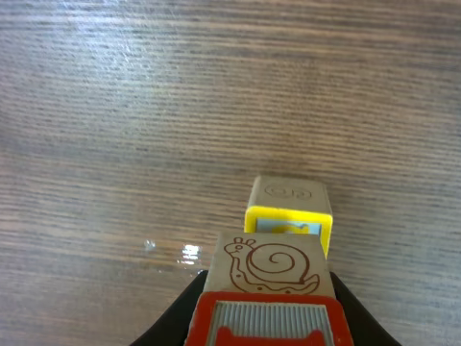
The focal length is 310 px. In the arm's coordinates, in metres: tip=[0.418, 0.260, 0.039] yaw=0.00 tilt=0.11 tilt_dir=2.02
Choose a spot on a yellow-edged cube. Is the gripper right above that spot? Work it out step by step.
Yellow-edged cube: at (289, 208)
Going straight down, the gripper lands at: (274, 212)
Gap right in the picture ≈ 0.007 m
Gap up in the picture ≈ 0.015 m
Picture right, in the arm's axes = (cos(yaw), sin(yaw)) = (cos(0.00), sin(0.00)) = (1.000, 0.000)
Picture up, in the arm's axes = (-sin(yaw), cos(yaw)) = (0.000, 1.000)
Move = gap right · picture right + gap up · picture up = 0.007 · (1.000, 0.000) + 0.015 · (0.000, 1.000) = (0.007, 0.015) m
New position = tip + move = (0.418, 0.260) + (0.007, 0.015) = (0.425, 0.275) m
Distance to move = √(0.007² + 0.015²) = 0.017 m
Lined up (within 0.02 m)? 0.017 < 0.02, so yes
